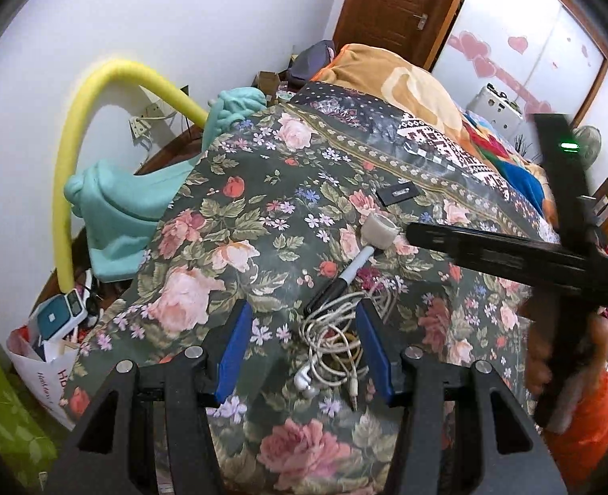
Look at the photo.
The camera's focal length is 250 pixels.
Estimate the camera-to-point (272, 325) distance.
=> The range from the camera to point (272, 325) is 0.174 m.
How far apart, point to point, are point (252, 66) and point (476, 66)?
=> Point (476, 66) lies at a distance from point (252, 66) of about 1.661 m.
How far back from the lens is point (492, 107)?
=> From where the picture was taken, point (492, 107) is about 1.110 m away.
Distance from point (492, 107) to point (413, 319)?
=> The distance separating point (413, 319) and point (492, 107) is roughly 1.823 m.
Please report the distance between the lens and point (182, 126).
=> The distance between the lens and point (182, 126) is 0.872 m.
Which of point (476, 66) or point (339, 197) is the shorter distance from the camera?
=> From the camera's viewpoint, the closer of point (476, 66) and point (339, 197) is point (339, 197).
